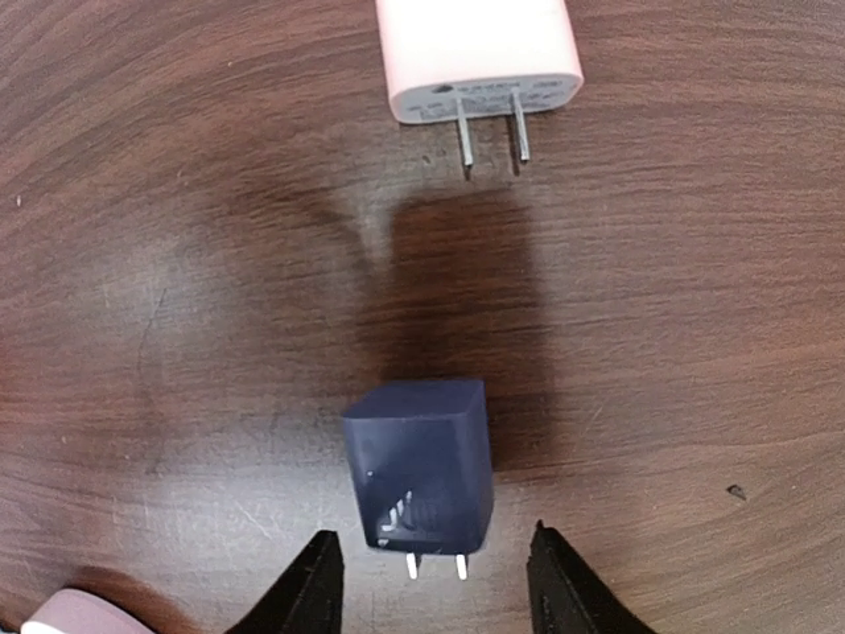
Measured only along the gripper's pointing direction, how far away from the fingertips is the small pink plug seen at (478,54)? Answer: Approx. 3.0 centimetres.
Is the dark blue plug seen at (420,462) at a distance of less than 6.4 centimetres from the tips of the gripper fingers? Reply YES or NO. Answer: YES.
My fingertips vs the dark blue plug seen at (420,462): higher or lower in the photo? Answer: Lower.
